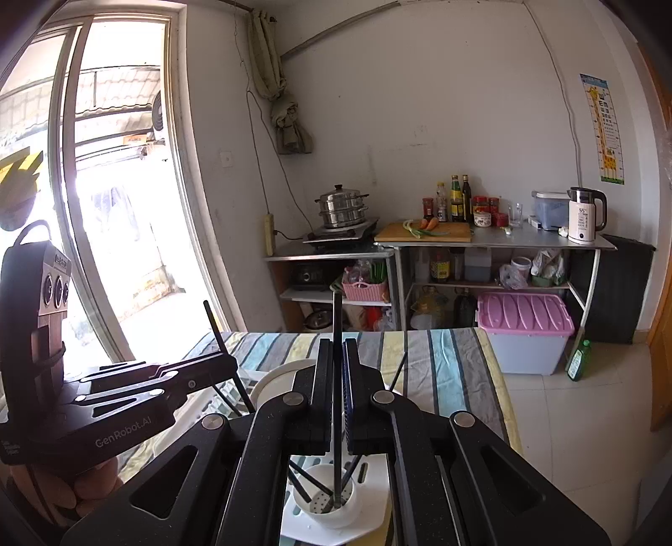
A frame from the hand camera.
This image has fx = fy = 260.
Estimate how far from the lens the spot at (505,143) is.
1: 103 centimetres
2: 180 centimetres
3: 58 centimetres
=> 1
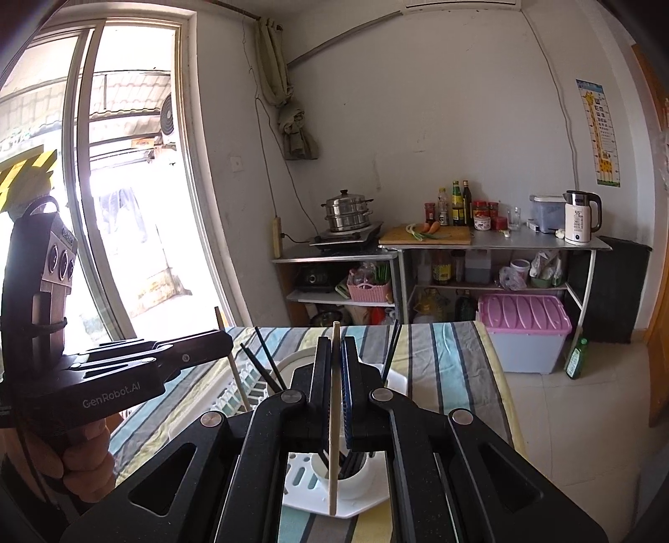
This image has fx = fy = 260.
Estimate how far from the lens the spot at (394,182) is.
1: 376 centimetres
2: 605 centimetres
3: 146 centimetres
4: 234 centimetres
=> 3
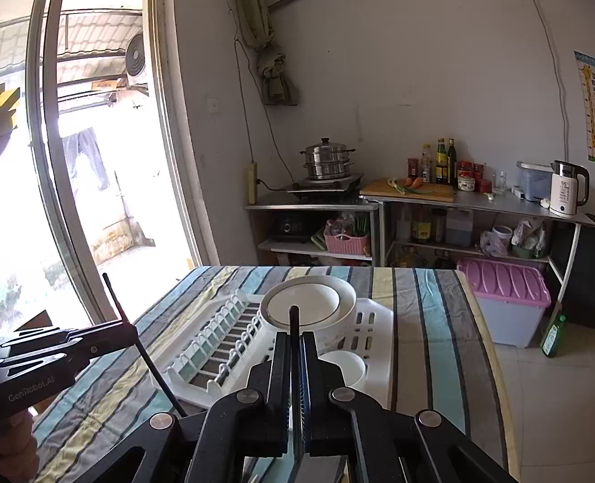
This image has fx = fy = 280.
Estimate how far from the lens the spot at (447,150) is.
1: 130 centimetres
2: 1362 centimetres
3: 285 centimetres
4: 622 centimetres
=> 1
